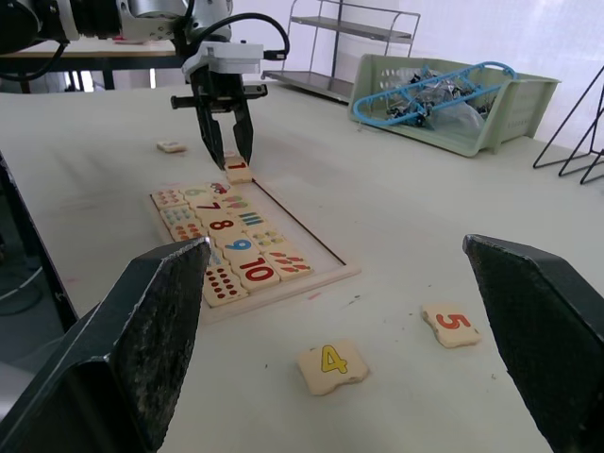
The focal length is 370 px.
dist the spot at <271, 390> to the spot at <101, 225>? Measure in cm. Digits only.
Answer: 22.5
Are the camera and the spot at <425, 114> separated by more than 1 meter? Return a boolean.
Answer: False
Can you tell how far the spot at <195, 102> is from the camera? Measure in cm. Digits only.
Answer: 40.6
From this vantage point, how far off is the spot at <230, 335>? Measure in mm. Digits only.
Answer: 231
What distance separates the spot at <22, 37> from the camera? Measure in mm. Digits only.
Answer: 336
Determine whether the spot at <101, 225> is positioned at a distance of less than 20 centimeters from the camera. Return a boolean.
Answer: False
